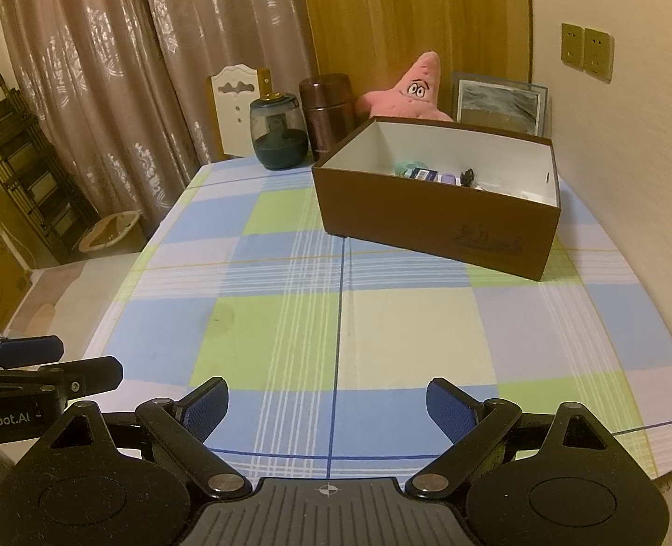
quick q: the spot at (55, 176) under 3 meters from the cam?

Yes.

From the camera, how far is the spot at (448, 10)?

The depth is 57.0 centimeters.

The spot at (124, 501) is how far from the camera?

It's about 4.2 centimeters away.

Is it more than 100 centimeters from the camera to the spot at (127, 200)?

Yes.

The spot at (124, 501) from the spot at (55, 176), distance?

Best guess: 250.7 centimeters.

